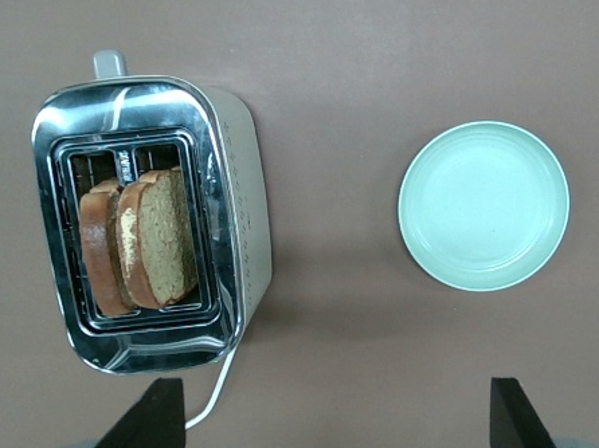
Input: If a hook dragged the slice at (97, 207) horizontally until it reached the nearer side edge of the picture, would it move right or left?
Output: Left.
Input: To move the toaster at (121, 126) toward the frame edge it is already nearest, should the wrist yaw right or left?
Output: Right.
